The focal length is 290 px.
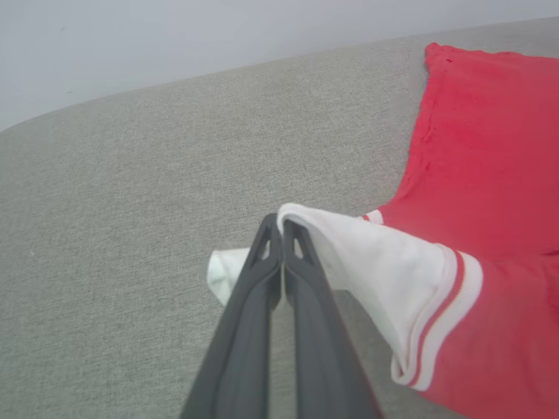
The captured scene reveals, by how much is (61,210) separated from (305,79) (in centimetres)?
27.9

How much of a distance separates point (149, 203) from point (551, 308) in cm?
27.4

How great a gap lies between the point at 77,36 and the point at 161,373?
1.981 feet

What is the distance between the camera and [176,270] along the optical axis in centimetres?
19.9

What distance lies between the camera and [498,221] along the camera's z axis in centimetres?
17.9

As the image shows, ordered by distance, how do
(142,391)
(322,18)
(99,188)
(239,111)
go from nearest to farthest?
(142,391)
(99,188)
(239,111)
(322,18)

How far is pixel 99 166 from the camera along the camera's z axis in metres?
0.281

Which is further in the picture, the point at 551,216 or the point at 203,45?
the point at 203,45

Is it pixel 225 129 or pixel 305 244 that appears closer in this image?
pixel 305 244

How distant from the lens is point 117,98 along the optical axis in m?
0.389

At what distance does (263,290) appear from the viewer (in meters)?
0.073

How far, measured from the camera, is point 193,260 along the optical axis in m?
0.201

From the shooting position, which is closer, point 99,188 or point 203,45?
point 99,188

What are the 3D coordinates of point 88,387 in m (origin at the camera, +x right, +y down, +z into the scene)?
(-0.109, 0.102, 0.166)

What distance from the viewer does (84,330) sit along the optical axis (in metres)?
0.185

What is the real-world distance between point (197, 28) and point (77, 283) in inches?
19.52

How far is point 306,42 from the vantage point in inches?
21.87

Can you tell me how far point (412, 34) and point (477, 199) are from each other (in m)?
0.533

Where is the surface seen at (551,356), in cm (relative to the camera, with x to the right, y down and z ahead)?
(13.2, 7.2, 12.6)

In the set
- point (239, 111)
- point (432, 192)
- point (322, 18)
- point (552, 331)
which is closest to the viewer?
point (552, 331)

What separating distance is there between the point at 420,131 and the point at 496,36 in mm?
256

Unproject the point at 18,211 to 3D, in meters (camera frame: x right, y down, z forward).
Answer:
(-0.236, 0.002, 0.263)

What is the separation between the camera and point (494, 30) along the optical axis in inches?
14.26
